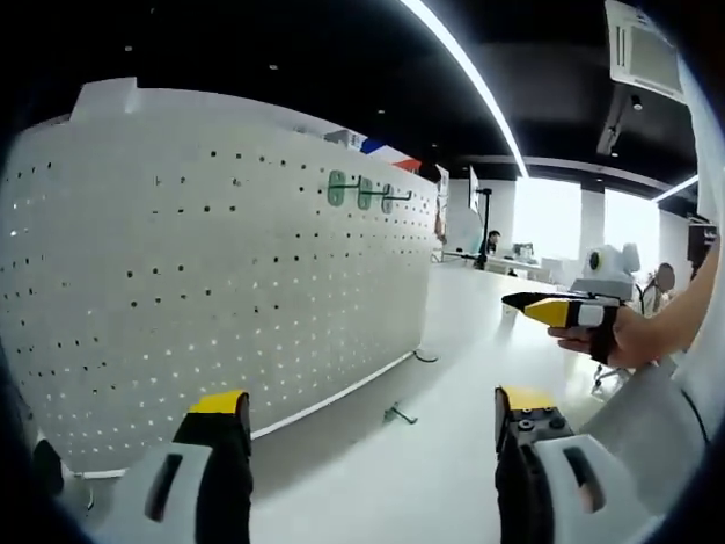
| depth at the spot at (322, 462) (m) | 0.228 |
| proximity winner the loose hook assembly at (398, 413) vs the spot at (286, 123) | loose hook assembly at (398, 413) |
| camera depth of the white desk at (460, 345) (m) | 0.566 |
